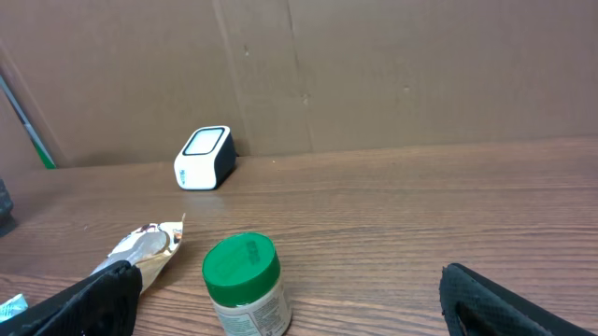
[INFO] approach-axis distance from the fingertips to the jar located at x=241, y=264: 127 millimetres
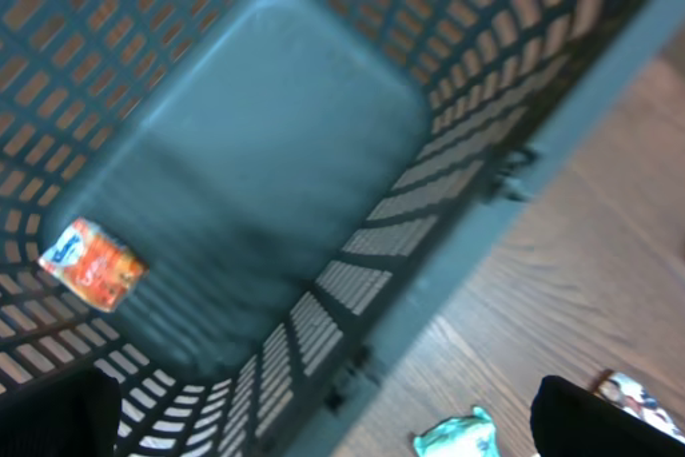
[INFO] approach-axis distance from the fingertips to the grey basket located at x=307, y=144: 342 millimetres
